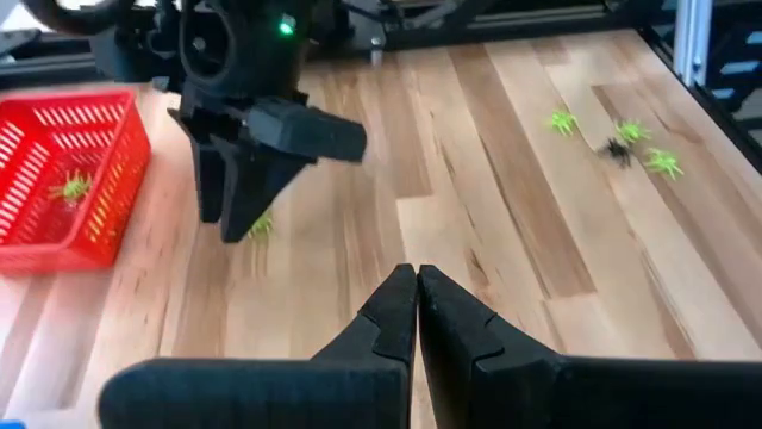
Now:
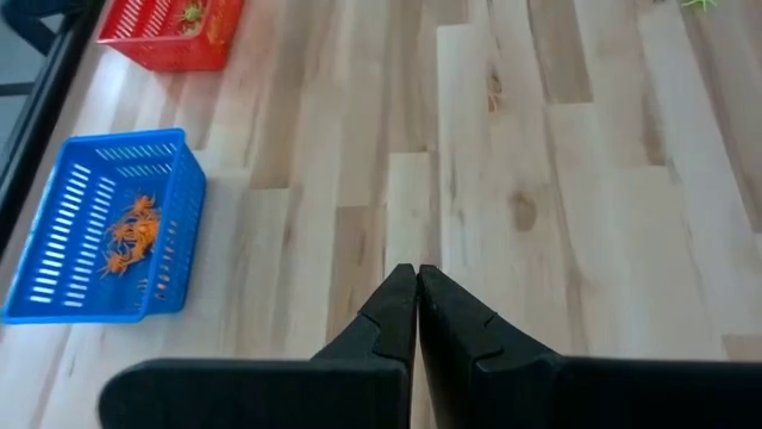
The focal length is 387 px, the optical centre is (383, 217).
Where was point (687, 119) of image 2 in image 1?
[704, 309]
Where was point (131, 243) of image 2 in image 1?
out of view
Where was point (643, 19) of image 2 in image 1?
[617, 186]
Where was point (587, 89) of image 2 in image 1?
[586, 275]
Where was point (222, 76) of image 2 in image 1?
[110, 278]
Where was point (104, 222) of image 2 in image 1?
out of view
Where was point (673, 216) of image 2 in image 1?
out of view
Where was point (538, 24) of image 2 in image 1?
[511, 194]
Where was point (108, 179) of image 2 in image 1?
out of view
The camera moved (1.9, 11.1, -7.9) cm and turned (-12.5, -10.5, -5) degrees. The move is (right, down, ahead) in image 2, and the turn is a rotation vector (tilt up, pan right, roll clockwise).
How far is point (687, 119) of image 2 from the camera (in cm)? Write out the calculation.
Match in image 1: (704, 309)
Lens distortion: small
Corrected for the turn = (704, 309) rotated by (12.5, 10.5, 5) degrees = (822, 267)
Disparity in y = 267 - 119 = 148 px
Pixels from centre = 267 - 217 = 50 px
Depth = (focal length * move down - pixels from centre * move ahead) / disparity = (387 * 11.1 - 50 * (-7.9)) / 148 = (4295.7 - (-395)) / 148 = 4690.7 / 148 = 31.7 cm
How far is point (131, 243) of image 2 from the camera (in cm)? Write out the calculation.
Match in image 1: out of view, so can't triangulate
Depth ≈ 33.6 cm
